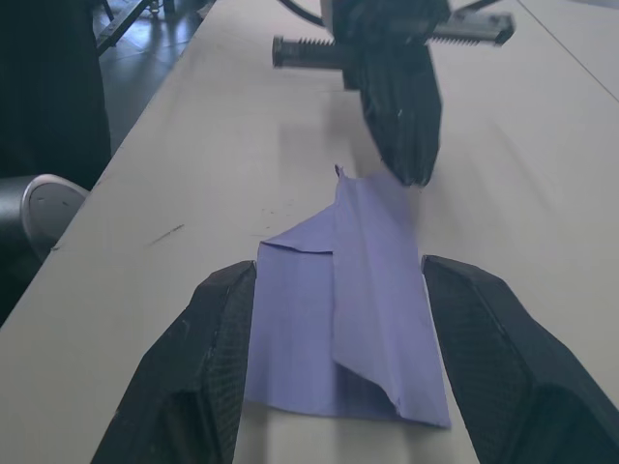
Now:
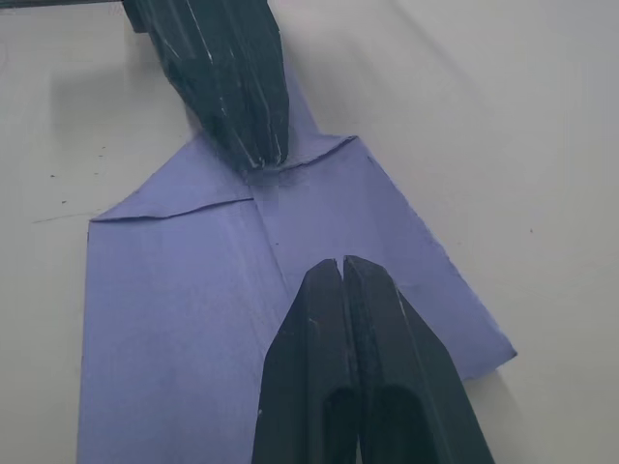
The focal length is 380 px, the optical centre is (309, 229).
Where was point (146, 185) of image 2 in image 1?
[311, 220]
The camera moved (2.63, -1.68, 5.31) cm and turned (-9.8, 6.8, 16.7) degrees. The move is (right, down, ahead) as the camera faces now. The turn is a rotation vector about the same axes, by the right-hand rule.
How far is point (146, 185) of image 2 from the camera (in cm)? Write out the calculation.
Same point in image 1: (311, 220)
Lens distortion: small
Corrected for the turn = (311, 220) rotated by (9.8, -6.8, -16.7) degrees = (254, 161)
Parallax in x = 254 - 146 = 108 px
Pixels from centre = 254 - 309 = -55 px
Depth = (focal length × move right - pixels from centre × move ahead) / parallax = (380 × 2.63 - (-55) × 5.31) / 108 = (999.4 - (-292.05)) / 108 = 1291.45 / 108 = 12.0 cm
